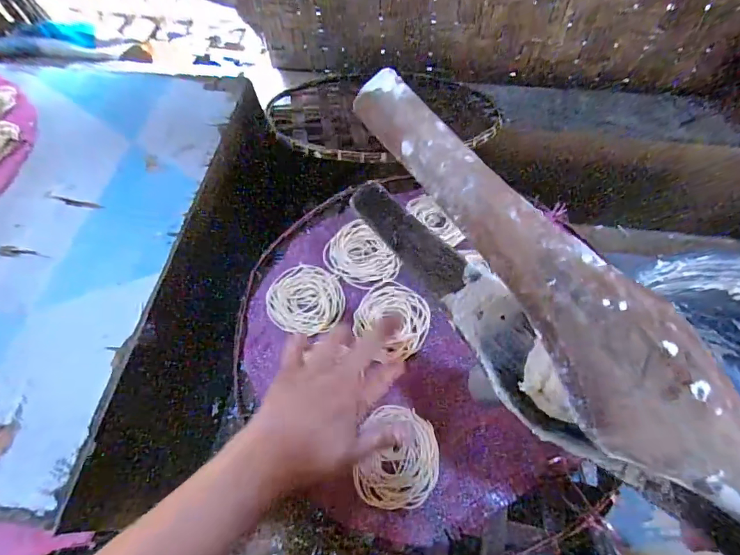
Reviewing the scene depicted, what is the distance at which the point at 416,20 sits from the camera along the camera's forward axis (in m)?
0.668

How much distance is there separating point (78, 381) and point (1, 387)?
7.3cm

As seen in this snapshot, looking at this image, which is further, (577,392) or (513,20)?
(513,20)

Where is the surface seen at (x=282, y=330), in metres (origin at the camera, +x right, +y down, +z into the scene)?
(-0.085, 0.052, 0.418)

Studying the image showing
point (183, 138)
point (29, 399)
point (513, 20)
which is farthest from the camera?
point (513, 20)

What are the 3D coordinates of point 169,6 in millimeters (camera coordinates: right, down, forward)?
(-410, -556, 882)

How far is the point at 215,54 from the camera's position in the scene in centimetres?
82.9

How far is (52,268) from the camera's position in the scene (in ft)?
1.440

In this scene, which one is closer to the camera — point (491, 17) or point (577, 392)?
point (577, 392)

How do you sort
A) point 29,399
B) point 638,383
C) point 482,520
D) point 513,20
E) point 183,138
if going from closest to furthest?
point 638,383 < point 482,520 < point 29,399 < point 183,138 < point 513,20

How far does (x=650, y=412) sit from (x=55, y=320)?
473 millimetres

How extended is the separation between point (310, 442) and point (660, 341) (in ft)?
0.747

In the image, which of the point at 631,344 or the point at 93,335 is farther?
the point at 93,335

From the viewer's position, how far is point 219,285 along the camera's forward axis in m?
0.433

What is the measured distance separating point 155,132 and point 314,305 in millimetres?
301

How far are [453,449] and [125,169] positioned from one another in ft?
1.532

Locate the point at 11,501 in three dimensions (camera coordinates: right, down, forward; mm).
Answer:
(-277, 174, 336)

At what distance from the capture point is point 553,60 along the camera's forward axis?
650 mm

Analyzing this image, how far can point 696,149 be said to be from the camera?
64.0cm

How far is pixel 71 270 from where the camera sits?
0.437m

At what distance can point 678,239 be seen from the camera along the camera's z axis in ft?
2.247

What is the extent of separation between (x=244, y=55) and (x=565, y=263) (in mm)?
846

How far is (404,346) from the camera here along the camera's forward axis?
403 mm
